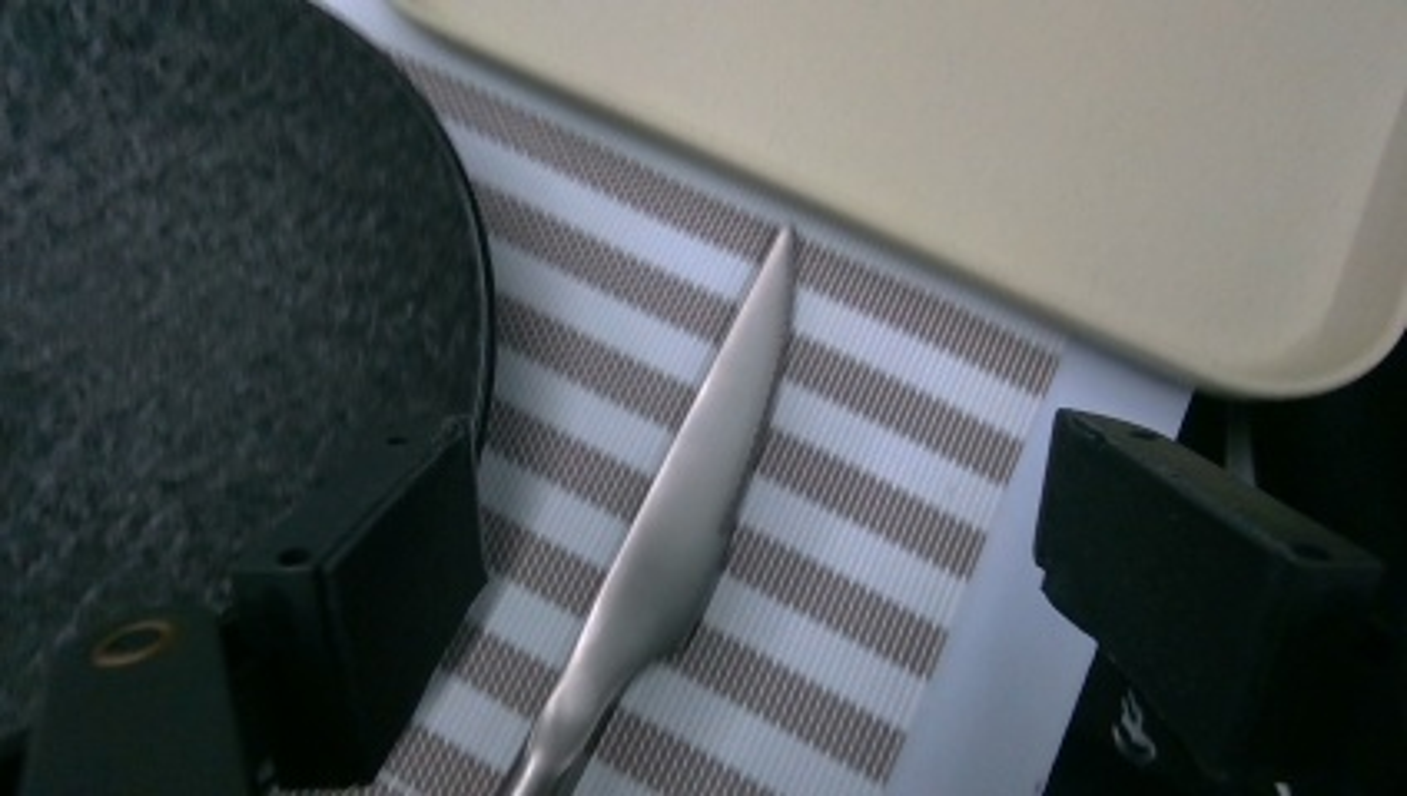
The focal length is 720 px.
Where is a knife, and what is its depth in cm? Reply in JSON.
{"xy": [698, 482], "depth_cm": 16.5}
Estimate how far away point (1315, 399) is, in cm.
16.5
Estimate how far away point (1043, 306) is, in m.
0.17
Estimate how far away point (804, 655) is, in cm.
15.7
